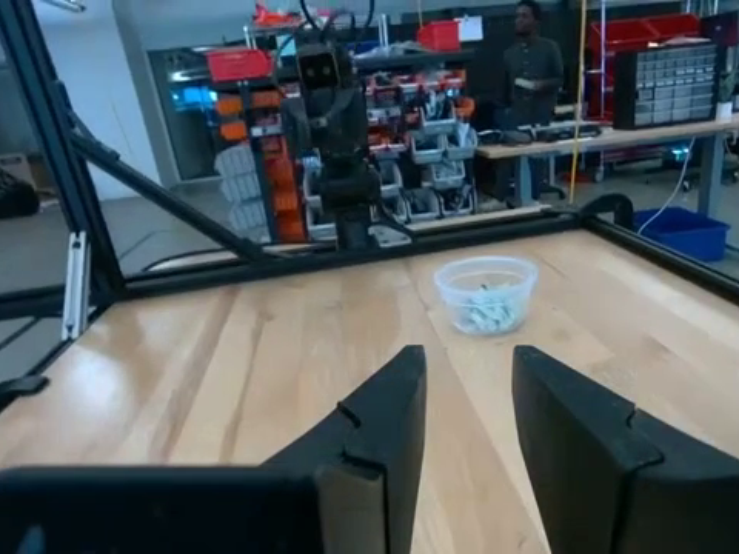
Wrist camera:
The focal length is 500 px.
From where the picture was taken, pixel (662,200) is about 3311 mm away.
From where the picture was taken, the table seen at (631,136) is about 2336 mm away.
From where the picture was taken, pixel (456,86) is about 2269 mm away.
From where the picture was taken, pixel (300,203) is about 2608 mm away.
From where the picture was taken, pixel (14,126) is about 4844 mm away.
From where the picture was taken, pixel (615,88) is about 2534 mm away.
